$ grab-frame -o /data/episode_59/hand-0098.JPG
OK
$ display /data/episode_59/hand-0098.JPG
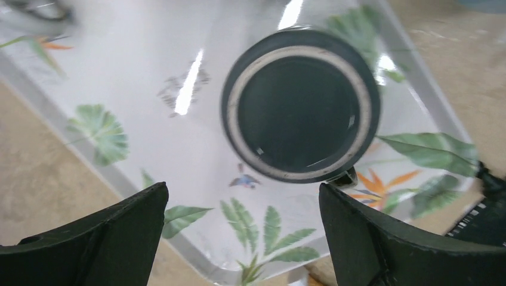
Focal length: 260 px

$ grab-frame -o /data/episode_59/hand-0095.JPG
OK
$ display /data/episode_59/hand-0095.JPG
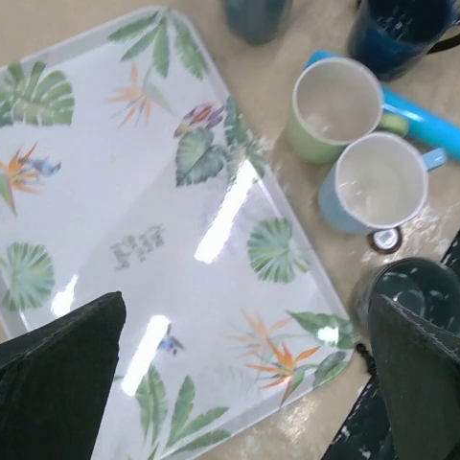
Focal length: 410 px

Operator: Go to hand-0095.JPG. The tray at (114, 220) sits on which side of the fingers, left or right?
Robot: Left
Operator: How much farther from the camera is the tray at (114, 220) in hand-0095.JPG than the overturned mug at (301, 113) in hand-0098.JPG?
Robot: 0.288 m
